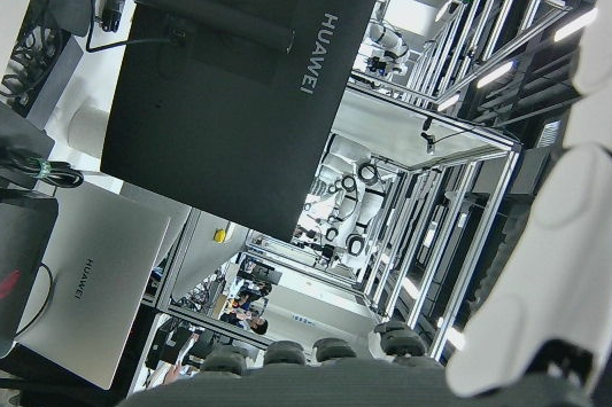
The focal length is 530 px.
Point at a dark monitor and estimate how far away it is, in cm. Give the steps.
Position in the image: (222, 118)
Edges: (134, 15), (342, 89)
Apparent size = sqrt((342 - 134)**2 + (89 - 15)**2) = 221 px
Real size ~ 31.3 cm
Distance from the camera = focal length * real size / apparent size = 530 * 31.3 / 221 = 75.1 cm
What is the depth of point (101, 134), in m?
0.891
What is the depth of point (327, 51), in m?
0.712
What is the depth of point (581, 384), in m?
0.070
